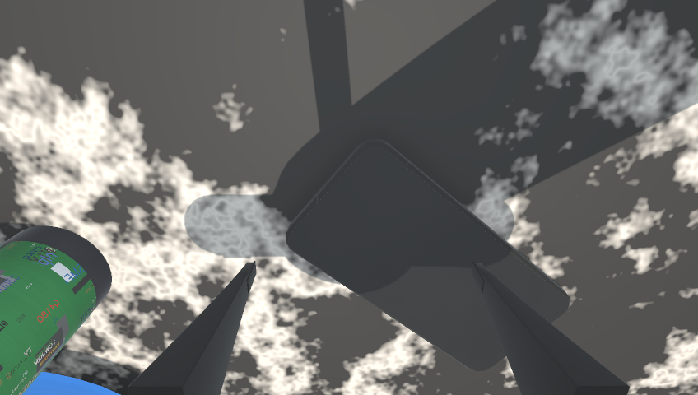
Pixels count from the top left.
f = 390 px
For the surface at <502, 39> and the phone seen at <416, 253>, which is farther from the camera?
the phone seen at <416, 253>
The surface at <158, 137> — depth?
approximately 178 mm
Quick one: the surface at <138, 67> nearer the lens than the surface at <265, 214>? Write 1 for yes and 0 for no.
1
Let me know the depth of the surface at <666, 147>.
approximately 183 mm
